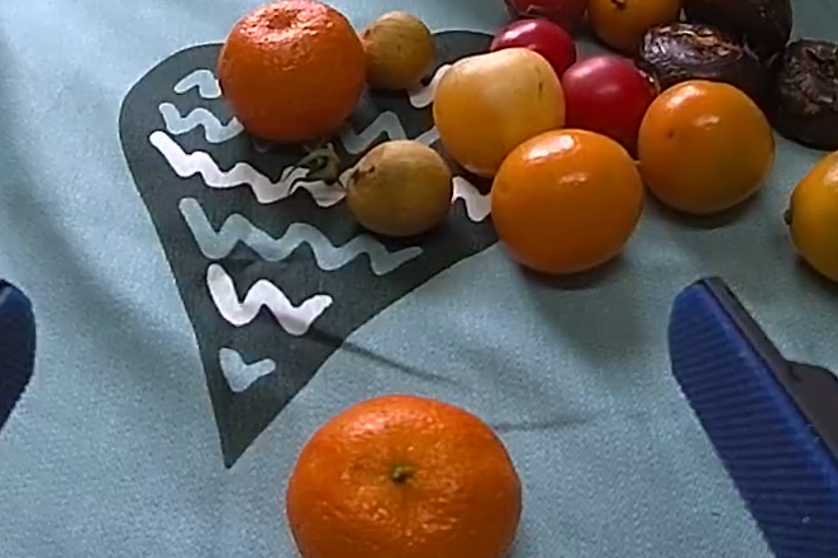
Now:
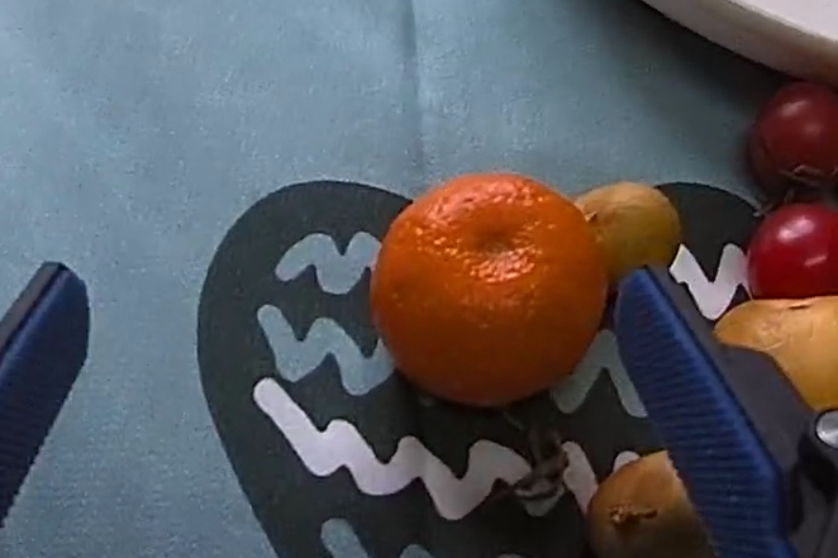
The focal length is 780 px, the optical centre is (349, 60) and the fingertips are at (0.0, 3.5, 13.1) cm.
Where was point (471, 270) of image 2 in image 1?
[267, 37]
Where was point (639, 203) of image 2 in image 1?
[397, 22]
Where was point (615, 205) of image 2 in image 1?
[383, 26]
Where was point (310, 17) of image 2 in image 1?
out of view
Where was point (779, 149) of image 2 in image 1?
out of view
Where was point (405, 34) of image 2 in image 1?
out of view
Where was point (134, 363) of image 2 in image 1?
[80, 128]
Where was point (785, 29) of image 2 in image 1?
out of view
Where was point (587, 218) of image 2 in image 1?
[364, 34]
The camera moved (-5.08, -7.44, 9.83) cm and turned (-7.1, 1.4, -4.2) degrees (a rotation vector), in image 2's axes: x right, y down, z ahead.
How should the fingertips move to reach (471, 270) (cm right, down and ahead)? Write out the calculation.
Match in image 1: (267, 37)
Lens distortion: small
Corrected for the turn = (267, 37) rotated by (7.1, -1.4, 4.2) degrees = (252, -68)
Shift in y = -68 - 270 = -338 px
Pixels from centre = -68 - 60 = -128 px
Depth = (focal length * move down - pixels from centre * move ahead) / shift = (780 * (-7.44) - (-128) * 9.83) / (-338) = (-5803.2 - (-1258.24)) / (-338) = -4544.96 / (-338) = 13.4 cm
Right of the camera = (x - centre x) * depth / focal length = (471 - 349) * 13.4 / 780 = 2.1 cm
Down from the camera = (y - centre y) * depth / focal length = (270 - 60) * 13.4 / 780 = 3.6 cm
Offset = (right, down, depth) - fingertips = (2.1, 3.6, 13.4) - (0.0, 3.5, 13.1) = (2.1, 0.1, 0.3) cm
If I closed now, would that point be between the fingertips? maybe
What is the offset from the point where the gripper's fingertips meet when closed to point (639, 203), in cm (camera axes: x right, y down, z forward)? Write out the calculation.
Match in image 1: (397, 22)
Lens distortion: large, but it has little effect on this depth
Corrected for the turn = (397, 22) rotated by (7.1, -1.4, 4.2) degrees = (385, -73)
Shift in y = -73 - 203 = -276 px
Pixels from centre = -73 - 60 = -133 px
Depth = (focal length * move down - pixels from centre * move ahead) / shift = (780 * (-7.44) - (-133) * 9.83) / (-276) = (-5803.2 - (-1307.39)) / (-276) = -4495.81 / (-276) = 16.3 cm
Right of the camera: about 6.5 cm
Down from the camera: about 3.2 cm
Offset = (right, down, depth) - fingertips = (6.5, 3.2, 16.3) - (0.0, 3.5, 13.1) = (6.5, -0.3, 3.2) cm
If I closed now, would that point be between the fingertips? no
